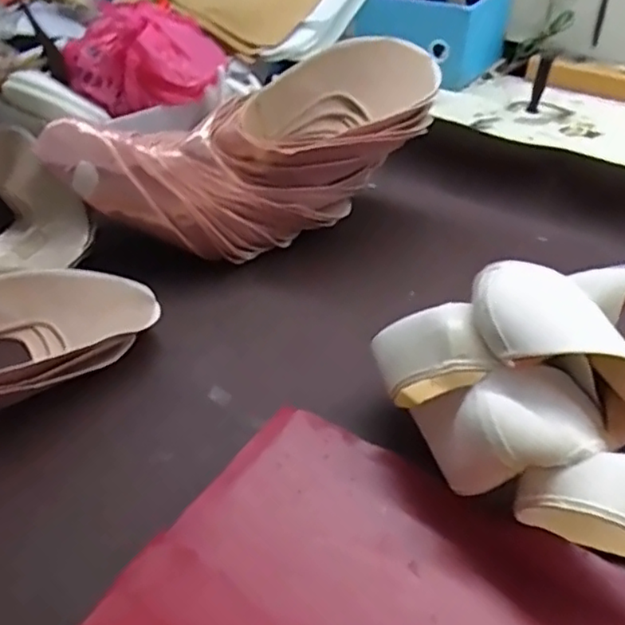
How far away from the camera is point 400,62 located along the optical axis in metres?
0.626

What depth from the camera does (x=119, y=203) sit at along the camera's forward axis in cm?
59.1

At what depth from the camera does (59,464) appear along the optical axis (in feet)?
1.734

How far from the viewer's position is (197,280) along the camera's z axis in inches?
25.25

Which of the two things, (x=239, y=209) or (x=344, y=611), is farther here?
(x=239, y=209)

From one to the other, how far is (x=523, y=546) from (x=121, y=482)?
35.7 centimetres

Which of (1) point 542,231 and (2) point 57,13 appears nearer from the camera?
(1) point 542,231

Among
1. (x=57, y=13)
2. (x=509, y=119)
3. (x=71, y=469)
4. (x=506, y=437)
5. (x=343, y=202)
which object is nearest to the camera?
(x=506, y=437)

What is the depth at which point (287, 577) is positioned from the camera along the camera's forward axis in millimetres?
364

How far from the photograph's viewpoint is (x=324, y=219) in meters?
0.652

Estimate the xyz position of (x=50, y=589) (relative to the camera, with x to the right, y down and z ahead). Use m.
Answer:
(-0.240, 0.253, 0.578)

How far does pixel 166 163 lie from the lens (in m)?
0.584

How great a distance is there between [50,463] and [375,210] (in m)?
0.407

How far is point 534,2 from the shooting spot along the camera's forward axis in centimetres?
81.4

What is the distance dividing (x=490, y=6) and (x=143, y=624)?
0.776 metres

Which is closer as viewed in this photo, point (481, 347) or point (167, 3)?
point (481, 347)

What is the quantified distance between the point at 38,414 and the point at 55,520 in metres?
0.110

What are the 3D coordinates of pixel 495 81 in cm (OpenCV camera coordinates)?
(23.8, -30.0, 82.0)

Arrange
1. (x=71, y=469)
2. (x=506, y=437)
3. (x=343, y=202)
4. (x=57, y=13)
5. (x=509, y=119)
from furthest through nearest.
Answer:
1. (x=57, y=13)
2. (x=509, y=119)
3. (x=343, y=202)
4. (x=71, y=469)
5. (x=506, y=437)

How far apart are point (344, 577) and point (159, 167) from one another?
1.275 ft

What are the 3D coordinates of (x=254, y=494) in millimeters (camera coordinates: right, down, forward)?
(-37, 117, 406)

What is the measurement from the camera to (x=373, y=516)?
395mm

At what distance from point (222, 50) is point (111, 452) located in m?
0.498
